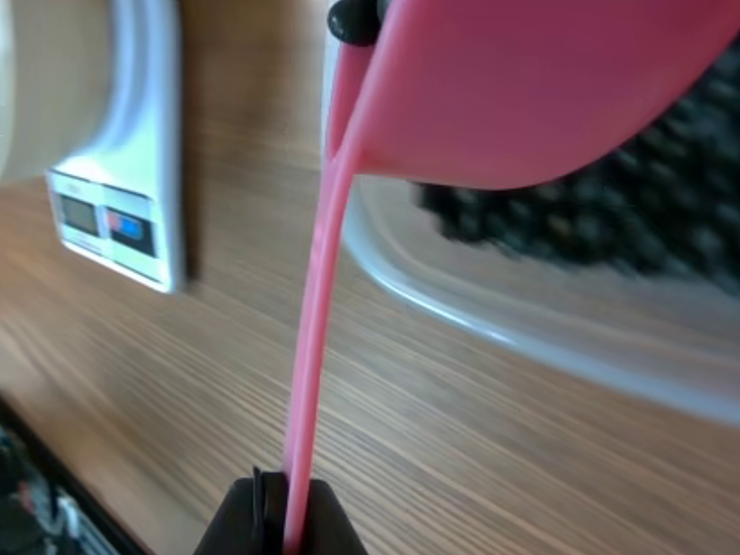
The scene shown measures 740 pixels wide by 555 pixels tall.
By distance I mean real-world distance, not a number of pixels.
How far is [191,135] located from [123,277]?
0.140 meters

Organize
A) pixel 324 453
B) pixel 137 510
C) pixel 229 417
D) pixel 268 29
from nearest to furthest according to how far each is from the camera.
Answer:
pixel 268 29 → pixel 324 453 → pixel 229 417 → pixel 137 510

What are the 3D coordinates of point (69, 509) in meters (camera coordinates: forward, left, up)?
(0.519, 0.289, -0.224)

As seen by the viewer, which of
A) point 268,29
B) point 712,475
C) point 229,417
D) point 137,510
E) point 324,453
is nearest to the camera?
point 712,475

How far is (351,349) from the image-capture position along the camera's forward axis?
278 mm

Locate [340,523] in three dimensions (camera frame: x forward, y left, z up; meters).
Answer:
(0.075, 0.004, -0.032)

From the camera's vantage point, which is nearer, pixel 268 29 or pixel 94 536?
pixel 268 29

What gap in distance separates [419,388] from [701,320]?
0.109m

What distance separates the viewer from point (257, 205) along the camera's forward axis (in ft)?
0.990

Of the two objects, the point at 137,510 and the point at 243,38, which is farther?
the point at 137,510

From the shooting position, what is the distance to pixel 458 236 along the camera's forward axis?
0.175 meters

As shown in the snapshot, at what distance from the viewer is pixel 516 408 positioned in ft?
0.755

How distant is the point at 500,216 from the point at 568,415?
8.9cm

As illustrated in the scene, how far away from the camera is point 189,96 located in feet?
1.056

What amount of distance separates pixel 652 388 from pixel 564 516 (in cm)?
6.2

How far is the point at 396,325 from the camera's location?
0.851 feet

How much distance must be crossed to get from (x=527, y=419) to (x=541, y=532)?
4.5 cm

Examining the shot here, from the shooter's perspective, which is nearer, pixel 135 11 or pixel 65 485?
pixel 135 11

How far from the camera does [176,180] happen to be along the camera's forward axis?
0.327 meters

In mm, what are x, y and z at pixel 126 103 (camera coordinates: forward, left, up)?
(305, 133, 96)

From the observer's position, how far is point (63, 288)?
48.5 cm

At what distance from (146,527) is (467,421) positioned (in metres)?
0.349

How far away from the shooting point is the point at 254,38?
0.927 ft
